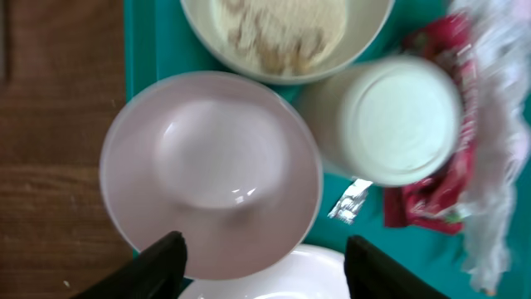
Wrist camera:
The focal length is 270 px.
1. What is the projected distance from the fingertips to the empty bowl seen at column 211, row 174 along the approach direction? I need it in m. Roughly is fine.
0.09
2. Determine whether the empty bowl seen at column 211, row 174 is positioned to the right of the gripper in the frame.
no
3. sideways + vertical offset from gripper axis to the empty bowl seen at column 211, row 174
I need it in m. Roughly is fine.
left by 0.04, down by 0.03
